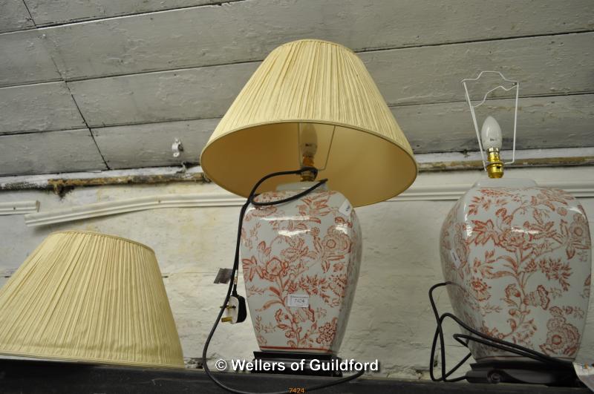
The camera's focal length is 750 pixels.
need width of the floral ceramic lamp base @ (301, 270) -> 0.21 m
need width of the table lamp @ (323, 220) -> 0.38 m
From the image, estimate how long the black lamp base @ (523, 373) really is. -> 0.19 m
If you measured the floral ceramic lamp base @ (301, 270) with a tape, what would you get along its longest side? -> 0.31 m
